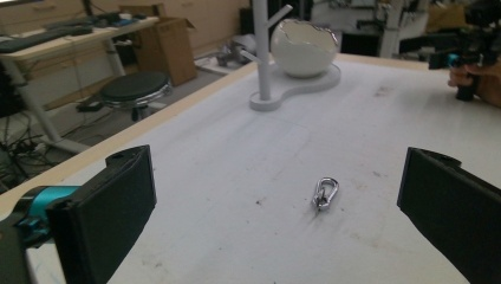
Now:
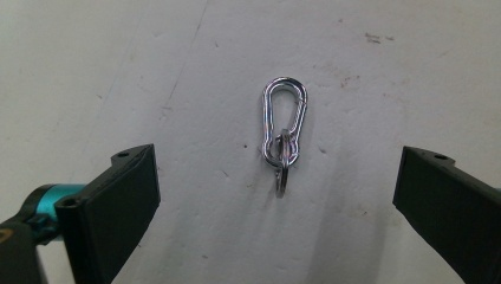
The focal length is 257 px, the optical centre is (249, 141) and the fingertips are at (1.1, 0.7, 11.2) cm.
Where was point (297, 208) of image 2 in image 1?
[324, 227]
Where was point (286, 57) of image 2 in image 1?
[332, 173]
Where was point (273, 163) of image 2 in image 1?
[317, 206]
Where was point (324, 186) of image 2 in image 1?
[340, 222]
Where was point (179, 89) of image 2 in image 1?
[281, 173]
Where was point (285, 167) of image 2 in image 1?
[321, 206]
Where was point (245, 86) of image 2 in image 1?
[310, 178]
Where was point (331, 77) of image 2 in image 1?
[352, 184]
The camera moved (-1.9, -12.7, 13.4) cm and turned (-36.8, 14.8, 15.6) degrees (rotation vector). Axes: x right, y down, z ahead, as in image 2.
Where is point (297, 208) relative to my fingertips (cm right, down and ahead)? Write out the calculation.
Match in image 1: (324, 227)
Lens distortion: small
Corrected for the turn = (324, 227) rotated by (36.8, -14.8, -15.6) degrees = (252, 43)
Parallax in y = 43 - 208 = -165 px
Pixels from centre = 43 - 141 = -98 px
Depth = (focal length * move down - pixels from centre * move ahead) / parallax = (257 * (-12.7) - (-98) * 13.4) / (-165) = (-3263.9 - (-1313.2)) / (-165) = -1950.7 / (-165) = 11.8 cm
Right of the camera = (x - centre x) * depth / focal length = (297 - 249) * 11.8 / 257 = 2.2 cm
Down from the camera = (y - centre y) * depth / focal length = (208 - 141) * 11.8 / 257 = 3.1 cm
Offset = (right, down, depth) - fingertips = (2.2, 3.1, 11.8) - (1.1, 0.7, 11.2) = (1.1, 2.4, 0.6) cm
Would the fingertips close on that exact spot? no
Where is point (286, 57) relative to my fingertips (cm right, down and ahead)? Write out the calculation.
Match in image 1: (332, 173)
Lens distortion: small
Corrected for the turn = (332, 173) rotated by (36.8, -14.8, -15.6) degrees = (250, -20)
Parallax in y = -20 - 57 = -77 px
Pixels from centre = -20 - 141 = -161 px
Depth = (focal length * move down - pixels from centre * move ahead) / parallax = (257 * (-12.7) - (-161) * 13.4) / (-77) = (-3263.9 - (-2157.4)) / (-77) = -1106.5 / (-77) = 14.4 cm
Right of the camera = (x - centre x) * depth / focal length = (286 - 249) * 14.4 / 257 = 2.1 cm
Down from the camera = (y - centre y) * depth / focal length = (57 - 141) * 14.4 / 257 = -4.7 cm
Offset = (right, down, depth) - fingertips = (2.1, -4.7, 14.4) - (1.1, 0.7, 11.2) = (1.0, -5.4, 3.2) cm
Would the fingertips close on that exact spot? no
